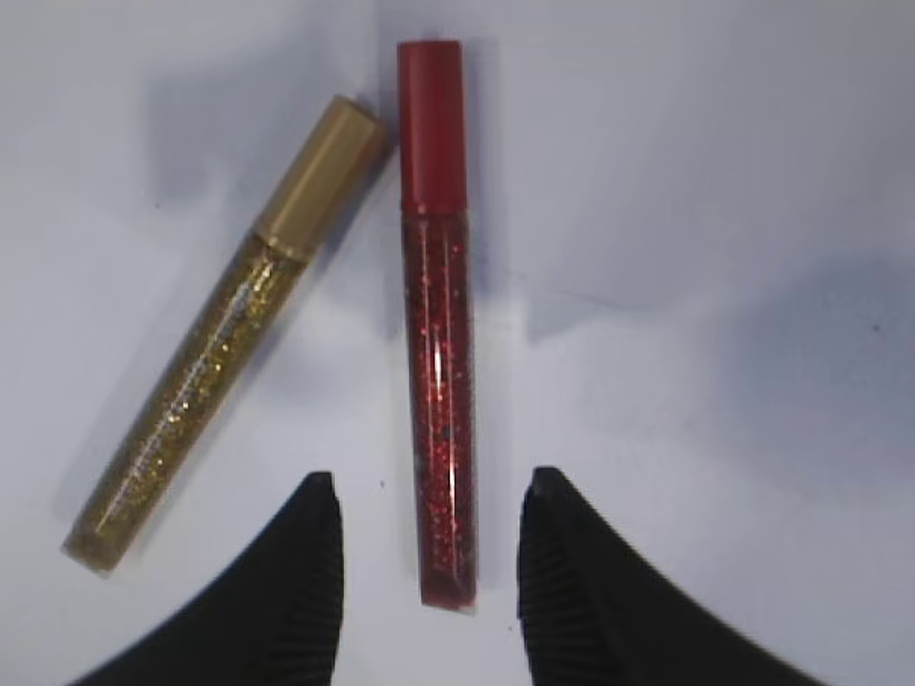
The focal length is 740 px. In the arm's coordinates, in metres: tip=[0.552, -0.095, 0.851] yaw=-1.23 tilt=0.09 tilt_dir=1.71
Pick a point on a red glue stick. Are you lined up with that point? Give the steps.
Red glue stick: at (440, 350)
Where the gripper would land: (441, 371)
Gap right in the picture ≈ -0.001 m
Gap up in the picture ≈ 0.004 m
Picture right, in the arm's axes = (cos(yaw), sin(yaw)) = (cos(-1.23), sin(-1.23)) = (0.334, -0.942)
Picture up, in the arm's axes = (-sin(yaw), cos(yaw)) = (0.942, 0.334)
Move = gap right × picture right + gap up × picture up = -0.001 × (0.334, -0.942) + 0.004 × (0.942, 0.334) = (0.003, 0.002) m
New position = tip + move = (0.552, -0.095) + (0.003, 0.002) = (0.555, -0.093) m
Distance to move = √(0.003² + 0.002²) = 0.004 m
Lined up (within 0.02 m)? 0.004 < 0.02, so yes
